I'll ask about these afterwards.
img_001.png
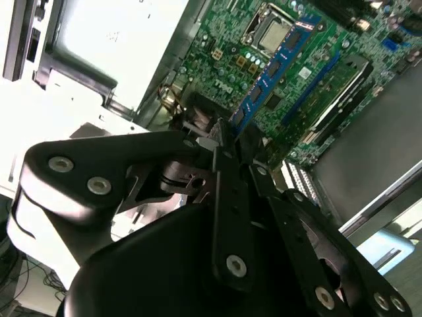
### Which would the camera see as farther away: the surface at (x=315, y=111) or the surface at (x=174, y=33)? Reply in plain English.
Of the surface at (x=315, y=111) and the surface at (x=174, y=33), the more distant from the viewpoint is the surface at (x=315, y=111).

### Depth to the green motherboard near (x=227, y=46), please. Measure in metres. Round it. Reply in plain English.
The green motherboard near (x=227, y=46) sits 0.33 metres from the camera.

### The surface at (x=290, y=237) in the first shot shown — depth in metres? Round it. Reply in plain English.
The camera is separated from the surface at (x=290, y=237) in the first shot shown by 0.08 metres.

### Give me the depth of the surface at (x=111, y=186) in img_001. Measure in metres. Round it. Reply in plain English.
By my estimate, the surface at (x=111, y=186) in img_001 is 0.07 metres from the camera.

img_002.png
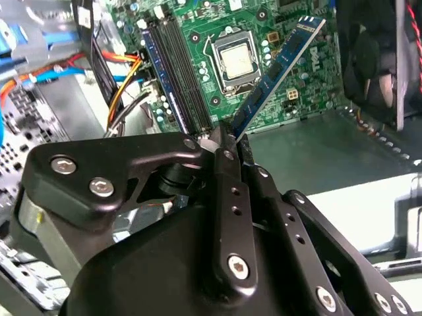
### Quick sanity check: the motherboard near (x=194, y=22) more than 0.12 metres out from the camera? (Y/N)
Y

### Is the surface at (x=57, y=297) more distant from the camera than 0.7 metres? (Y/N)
N

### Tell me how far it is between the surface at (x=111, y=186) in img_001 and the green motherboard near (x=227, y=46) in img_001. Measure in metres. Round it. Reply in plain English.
In the real scene, the surface at (x=111, y=186) in img_001 and the green motherboard near (x=227, y=46) in img_001 are separated by 0.29 metres, point to point.

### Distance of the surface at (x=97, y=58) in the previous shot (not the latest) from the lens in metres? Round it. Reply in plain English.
The surface at (x=97, y=58) in the previous shot (not the latest) is at a depth of 0.20 metres.

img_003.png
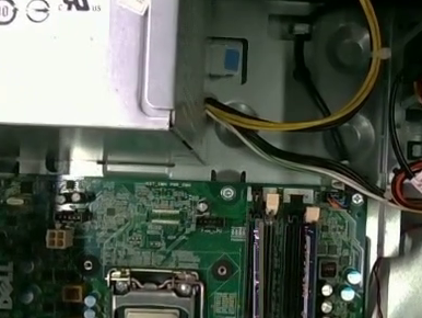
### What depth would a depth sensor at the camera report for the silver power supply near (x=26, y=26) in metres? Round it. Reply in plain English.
The silver power supply near (x=26, y=26) lies at roughly 0.11 metres from the camera.

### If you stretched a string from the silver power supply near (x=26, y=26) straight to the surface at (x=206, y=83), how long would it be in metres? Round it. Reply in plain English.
From the silver power supply near (x=26, y=26) to the surface at (x=206, y=83) it is 0.13 metres.

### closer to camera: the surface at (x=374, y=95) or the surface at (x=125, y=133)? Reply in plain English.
Of the surface at (x=374, y=95) and the surface at (x=125, y=133), the camera is closer to the surface at (x=125, y=133).

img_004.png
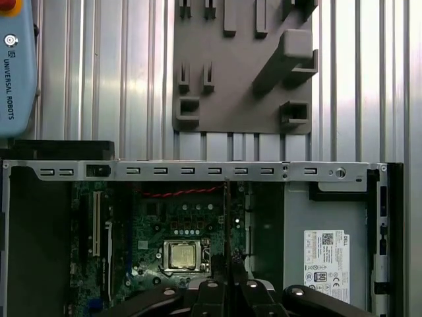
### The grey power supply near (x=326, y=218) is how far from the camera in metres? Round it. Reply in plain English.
The grey power supply near (x=326, y=218) sits 0.23 metres from the camera.

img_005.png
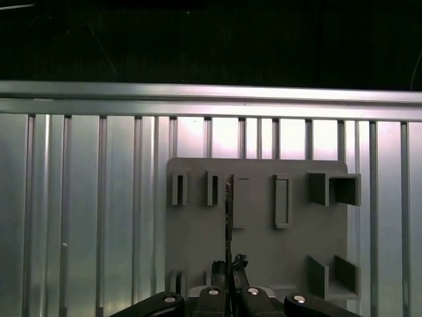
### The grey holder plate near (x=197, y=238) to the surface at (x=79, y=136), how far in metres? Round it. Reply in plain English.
The grey holder plate near (x=197, y=238) and the surface at (x=79, y=136) are 0.17 metres apart.

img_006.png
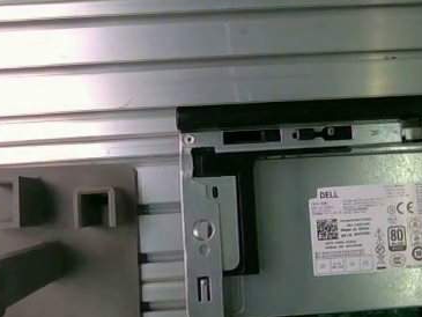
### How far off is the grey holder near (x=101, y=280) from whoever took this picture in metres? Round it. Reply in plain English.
Along the camera's viewing axis, the grey holder near (x=101, y=280) is 0.36 metres out.

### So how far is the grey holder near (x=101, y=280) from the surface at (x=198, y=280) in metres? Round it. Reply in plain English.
The distance separating the grey holder near (x=101, y=280) and the surface at (x=198, y=280) is roughly 0.19 metres.

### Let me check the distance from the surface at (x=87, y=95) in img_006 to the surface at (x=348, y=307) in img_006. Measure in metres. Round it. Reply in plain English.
The vector from the surface at (x=87, y=95) in img_006 to the surface at (x=348, y=307) in img_006 has a length of 0.27 metres.

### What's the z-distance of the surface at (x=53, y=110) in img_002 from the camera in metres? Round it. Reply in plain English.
The camera sees the surface at (x=53, y=110) in img_002 at a depth of 0.36 metres.

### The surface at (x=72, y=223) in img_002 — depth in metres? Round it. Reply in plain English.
The distance between the lens and the surface at (x=72, y=223) in img_002 is 0.07 metres.

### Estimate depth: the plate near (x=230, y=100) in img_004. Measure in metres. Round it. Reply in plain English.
The plate near (x=230, y=100) in img_004 lies at roughly 0.38 metres from the camera.

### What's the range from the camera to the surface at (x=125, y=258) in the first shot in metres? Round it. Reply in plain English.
The camera is separated from the surface at (x=125, y=258) in the first shot by 0.06 metres.

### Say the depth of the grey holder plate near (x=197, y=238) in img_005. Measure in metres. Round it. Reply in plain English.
The grey holder plate near (x=197, y=238) in img_005 is at a depth of 0.29 metres.

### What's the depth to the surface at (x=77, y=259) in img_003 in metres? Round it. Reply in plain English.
The z-distance from the camera to the surface at (x=77, y=259) in img_003 is 0.24 metres.

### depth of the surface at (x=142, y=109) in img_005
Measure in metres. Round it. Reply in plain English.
The surface at (x=142, y=109) in img_005 has a depth from the camera of 0.30 metres.

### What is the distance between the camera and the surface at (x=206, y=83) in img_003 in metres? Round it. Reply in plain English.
The estimated depth of the surface at (x=206, y=83) in img_003 from the camera is 0.23 metres.

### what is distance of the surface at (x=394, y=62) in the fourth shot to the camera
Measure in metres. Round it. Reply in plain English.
Measured from the camera, the surface at (x=394, y=62) in the fourth shot is 0.40 metres away.

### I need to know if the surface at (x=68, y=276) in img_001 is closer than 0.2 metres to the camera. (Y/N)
Y

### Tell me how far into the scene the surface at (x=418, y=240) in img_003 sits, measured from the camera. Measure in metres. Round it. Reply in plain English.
The estimated depth of the surface at (x=418, y=240) in img_003 from the camera is 0.25 metres.

